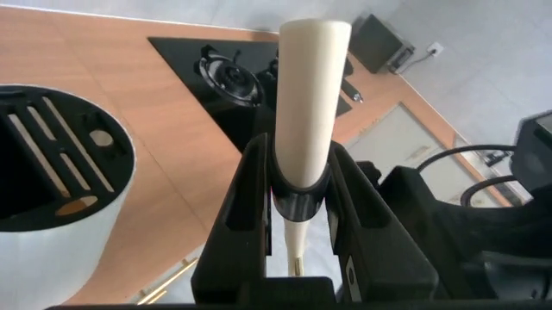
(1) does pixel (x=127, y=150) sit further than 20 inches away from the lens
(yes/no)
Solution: no
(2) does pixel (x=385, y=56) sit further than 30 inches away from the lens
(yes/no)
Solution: yes
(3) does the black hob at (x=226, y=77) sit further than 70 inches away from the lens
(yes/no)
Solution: no
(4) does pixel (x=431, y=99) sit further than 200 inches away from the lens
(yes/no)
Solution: no
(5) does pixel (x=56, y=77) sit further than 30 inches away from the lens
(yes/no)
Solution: no
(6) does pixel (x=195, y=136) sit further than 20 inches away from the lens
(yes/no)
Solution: yes
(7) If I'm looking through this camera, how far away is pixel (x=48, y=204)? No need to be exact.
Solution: 8 inches
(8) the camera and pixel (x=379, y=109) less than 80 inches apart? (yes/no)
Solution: yes
